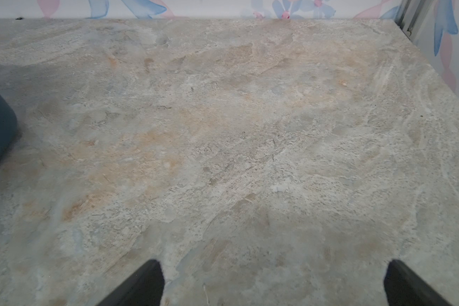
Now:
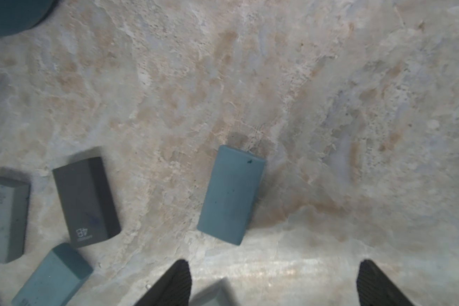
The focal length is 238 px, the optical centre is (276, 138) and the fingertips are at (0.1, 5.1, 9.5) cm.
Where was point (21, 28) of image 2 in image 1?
out of view
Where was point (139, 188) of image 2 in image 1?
out of view
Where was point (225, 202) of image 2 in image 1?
out of view
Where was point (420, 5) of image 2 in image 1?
[222, 286]
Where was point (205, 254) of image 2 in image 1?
out of view
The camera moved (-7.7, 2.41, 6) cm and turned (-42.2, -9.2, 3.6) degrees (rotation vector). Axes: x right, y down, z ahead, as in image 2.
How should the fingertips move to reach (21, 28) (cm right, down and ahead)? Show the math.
Same point in image 1: out of view, so can't triangulate
Depth by eye ≈ 13.1 cm
Right of the camera ≈ -14.1 cm
Down from the camera ≈ -5.7 cm
Offset = (right, down, depth) - fingertips = (-14.1, -5.7, 13.1) - (0.1, 5.1, 9.5) = (-14.2, -10.8, 3.6) cm
If I closed now, would that point be between the fingertips? no
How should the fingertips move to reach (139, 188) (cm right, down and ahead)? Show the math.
Same point in image 1: out of view, so can't triangulate
Depth by eye ≈ 13.9 cm
Right of the camera = (x - centre x) × depth / focal length = (139 - 276) × 13.9 / 238 = -8.0 cm
Down from the camera = (y - centre y) × depth / focal length = (188 - 138) × 13.9 / 238 = 2.9 cm
Offset = (right, down, depth) - fingertips = (-8.0, 2.9, 13.9) - (0.1, 5.1, 9.5) = (-8.1, -2.2, 4.4) cm
If I closed now, would that point be between the fingertips? no
